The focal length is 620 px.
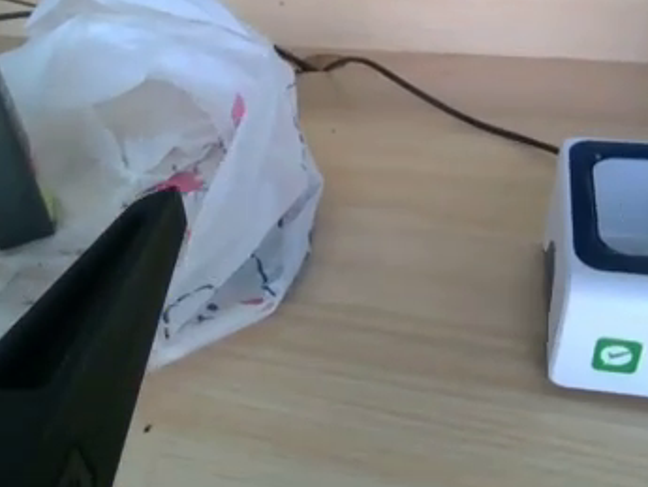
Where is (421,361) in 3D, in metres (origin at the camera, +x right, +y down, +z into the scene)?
(0.046, 0.055, 0.282)

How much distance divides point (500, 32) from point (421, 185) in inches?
9.21

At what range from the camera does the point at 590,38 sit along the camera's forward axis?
20.43 inches

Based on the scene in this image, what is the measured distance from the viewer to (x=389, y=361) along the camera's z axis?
0.285 m

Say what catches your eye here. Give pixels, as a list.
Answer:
- translucent white shopping bag (139,190)

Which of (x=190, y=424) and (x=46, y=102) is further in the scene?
(x=46, y=102)

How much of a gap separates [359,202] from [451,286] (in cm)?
9.6

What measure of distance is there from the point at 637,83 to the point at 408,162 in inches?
8.66

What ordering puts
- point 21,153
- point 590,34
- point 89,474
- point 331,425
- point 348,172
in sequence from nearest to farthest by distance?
point 89,474, point 331,425, point 21,153, point 348,172, point 590,34

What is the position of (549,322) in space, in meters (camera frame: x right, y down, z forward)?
(0.104, 0.036, 0.276)

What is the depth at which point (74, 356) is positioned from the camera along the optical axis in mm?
83

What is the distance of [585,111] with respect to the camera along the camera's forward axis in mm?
457

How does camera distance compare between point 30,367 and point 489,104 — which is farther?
point 489,104

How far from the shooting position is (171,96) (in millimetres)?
398

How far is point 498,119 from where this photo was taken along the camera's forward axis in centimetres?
45.9

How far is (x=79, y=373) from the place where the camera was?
0.266ft

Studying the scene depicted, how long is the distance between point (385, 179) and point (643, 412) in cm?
21.7

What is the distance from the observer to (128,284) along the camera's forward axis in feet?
0.320
